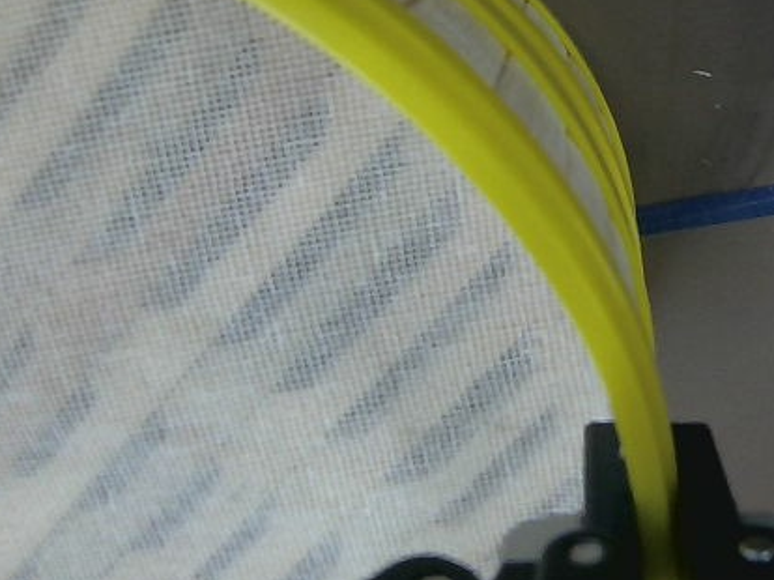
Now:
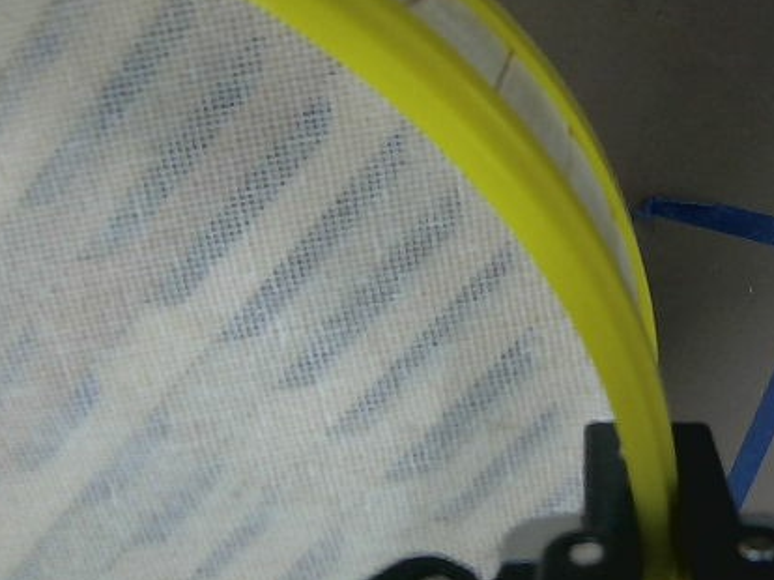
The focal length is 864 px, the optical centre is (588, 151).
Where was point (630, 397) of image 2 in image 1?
moved
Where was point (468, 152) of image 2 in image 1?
moved
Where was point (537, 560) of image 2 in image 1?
on the gripper
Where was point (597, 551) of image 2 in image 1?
on the gripper
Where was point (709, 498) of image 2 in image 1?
on the gripper
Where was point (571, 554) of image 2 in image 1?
on the gripper
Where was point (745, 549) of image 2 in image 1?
on the gripper
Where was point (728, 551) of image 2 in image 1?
on the gripper
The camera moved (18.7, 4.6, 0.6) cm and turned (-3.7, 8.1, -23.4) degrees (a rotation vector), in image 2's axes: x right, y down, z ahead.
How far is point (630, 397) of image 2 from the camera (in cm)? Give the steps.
In image 1: it moved, so can't triangulate
Depth by eye ≈ 11.2 cm
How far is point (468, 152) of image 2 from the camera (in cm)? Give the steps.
In image 1: it moved, so can't triangulate
Depth by eye ≈ 10.1 cm
